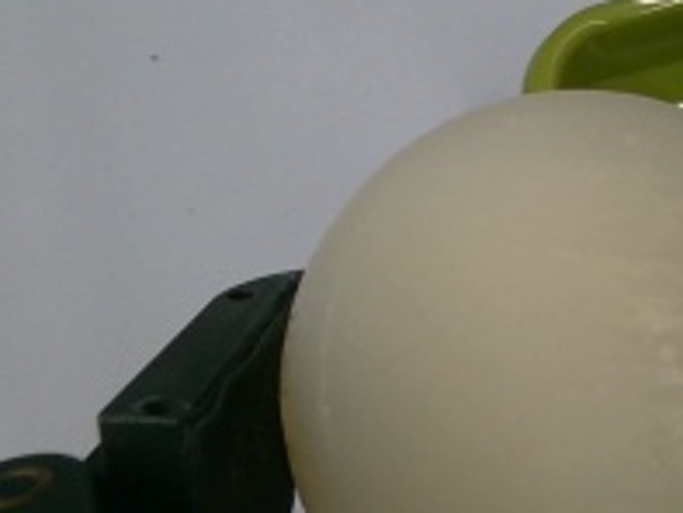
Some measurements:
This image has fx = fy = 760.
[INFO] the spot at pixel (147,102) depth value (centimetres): 21.9
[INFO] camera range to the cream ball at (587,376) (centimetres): 6.7
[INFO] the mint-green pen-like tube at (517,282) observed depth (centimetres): No mint-green pen-like tube in this image
